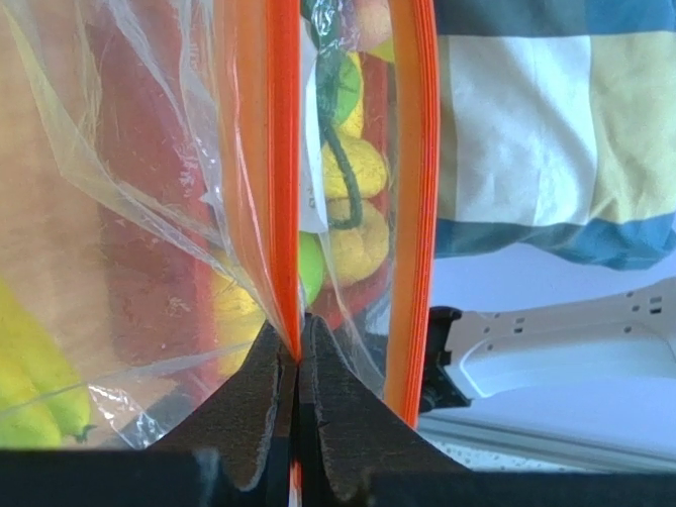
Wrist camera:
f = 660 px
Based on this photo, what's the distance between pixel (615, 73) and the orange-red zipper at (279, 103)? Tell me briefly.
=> About 63.3 centimeters apart.
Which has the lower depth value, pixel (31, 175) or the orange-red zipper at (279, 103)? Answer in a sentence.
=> The orange-red zipper at (279, 103) is in front.
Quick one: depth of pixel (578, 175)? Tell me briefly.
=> 66.8 centimeters, roughly.
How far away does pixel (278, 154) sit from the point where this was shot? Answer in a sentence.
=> It's 8.5 centimeters away.
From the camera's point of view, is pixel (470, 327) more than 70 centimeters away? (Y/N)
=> N
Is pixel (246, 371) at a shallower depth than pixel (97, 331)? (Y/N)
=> Y
